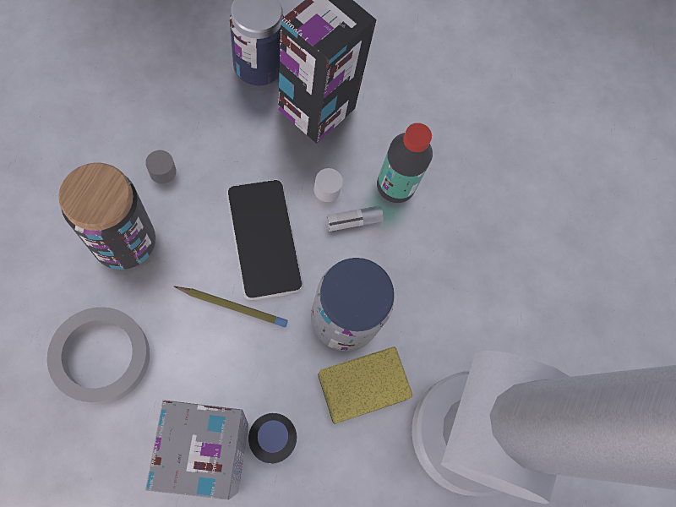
the jar at (x=256, y=40) depth: 783 millimetres
lens-to-bottle at (x=406, y=163) distance: 747 millimetres
Euclidean distance the phone at (x=264, y=240) to the spot at (x=396, y=188): 176 millimetres
the battery at (x=354, y=218) depth (from camera): 807 millimetres
closer one (the spot at (x=488, y=468), the phone at (x=264, y=240)): the spot at (x=488, y=468)
sensor-to-spot at (x=482, y=366) distance: 622 millimetres
depth to the spot at (x=55, y=204): 794 millimetres
